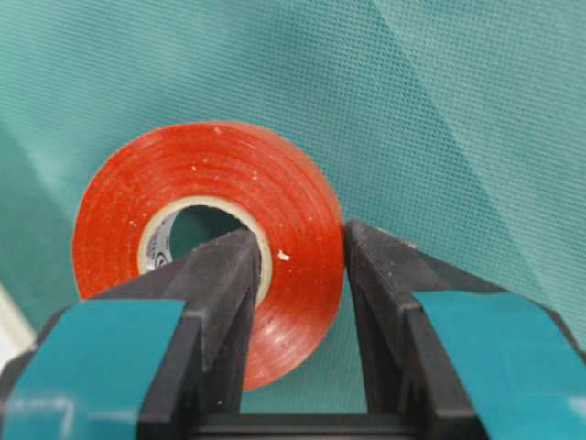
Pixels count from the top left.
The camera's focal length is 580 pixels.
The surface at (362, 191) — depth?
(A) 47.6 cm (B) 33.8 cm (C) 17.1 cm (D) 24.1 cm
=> (C)
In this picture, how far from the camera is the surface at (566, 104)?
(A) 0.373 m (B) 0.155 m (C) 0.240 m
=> (B)
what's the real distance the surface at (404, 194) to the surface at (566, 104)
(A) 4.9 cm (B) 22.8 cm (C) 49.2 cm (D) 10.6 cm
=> (A)
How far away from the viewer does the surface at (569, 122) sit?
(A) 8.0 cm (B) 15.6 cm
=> (B)
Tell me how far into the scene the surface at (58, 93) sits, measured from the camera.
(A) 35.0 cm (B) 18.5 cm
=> (B)
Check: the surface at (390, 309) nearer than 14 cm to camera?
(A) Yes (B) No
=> (A)
